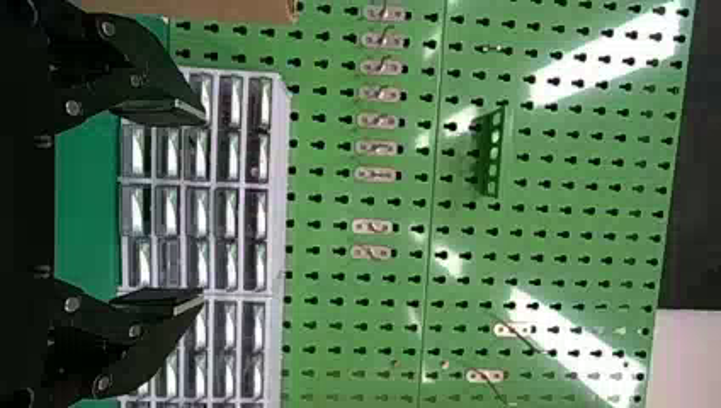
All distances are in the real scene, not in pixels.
What is the distance between point column 493, row 157 and point column 368, row 269, measured point to point? A rough figure will do. Spell it out.
Answer:
thirty-seven centimetres
Work out how much farther point column 526, row 102 lies from the camera than point column 244, row 123 does. A rough figure will do. Spell it out.
Answer:
twenty-two centimetres
what depth is point column 664, row 264 at
A rough figure will do. Spell it out.
Answer:
one hundred one centimetres
From the camera, how far is point column 493, row 157? A rough figure will do. Spell it out.
Answer:
seventy-nine centimetres
i need the depth for point column 368, row 269
A rough figure will do. Spell it out.
Answer:
eighty-five centimetres
Give me the range from the camera to point column 439, row 82. A rough figure will do. Spell it out.
Answer:
eighty-three centimetres
I'm wondering how far point column 439, row 82 is from point column 524, row 155. A rough figure will do. Spell it out.
Answer:
twenty-six centimetres
